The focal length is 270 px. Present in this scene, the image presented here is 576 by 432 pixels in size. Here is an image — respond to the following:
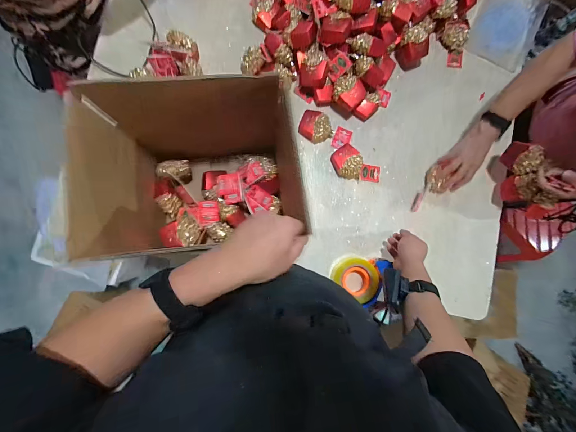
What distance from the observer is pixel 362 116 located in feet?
2.476

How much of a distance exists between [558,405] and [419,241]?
1.426 m

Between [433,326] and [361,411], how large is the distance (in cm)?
23.4

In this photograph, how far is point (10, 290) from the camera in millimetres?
1211

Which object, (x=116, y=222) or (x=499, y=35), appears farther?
(x=499, y=35)

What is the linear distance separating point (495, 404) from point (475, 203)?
563 millimetres

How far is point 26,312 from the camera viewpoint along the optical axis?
3.760 ft

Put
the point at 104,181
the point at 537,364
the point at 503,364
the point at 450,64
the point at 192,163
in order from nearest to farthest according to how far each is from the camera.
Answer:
the point at 104,181
the point at 192,163
the point at 450,64
the point at 503,364
the point at 537,364

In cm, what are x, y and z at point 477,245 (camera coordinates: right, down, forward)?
(53.9, 8.5, 77.4)

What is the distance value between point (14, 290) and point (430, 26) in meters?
1.891

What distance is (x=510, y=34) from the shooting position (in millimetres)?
809

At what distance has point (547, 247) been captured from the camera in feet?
3.589

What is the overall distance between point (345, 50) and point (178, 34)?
42.0 centimetres

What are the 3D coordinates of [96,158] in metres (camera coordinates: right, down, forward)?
(-0.304, -0.092, 0.431)

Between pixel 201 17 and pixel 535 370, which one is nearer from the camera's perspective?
pixel 201 17

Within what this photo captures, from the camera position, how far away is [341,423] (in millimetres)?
306

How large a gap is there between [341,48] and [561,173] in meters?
0.585

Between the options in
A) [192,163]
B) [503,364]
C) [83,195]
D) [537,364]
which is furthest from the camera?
[537,364]

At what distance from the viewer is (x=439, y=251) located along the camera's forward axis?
789 millimetres

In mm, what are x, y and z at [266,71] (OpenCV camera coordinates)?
(-58, -382, 719)

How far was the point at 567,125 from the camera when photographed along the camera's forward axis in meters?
0.672

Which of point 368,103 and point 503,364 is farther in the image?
point 503,364

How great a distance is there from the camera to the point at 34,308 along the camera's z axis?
1.143m
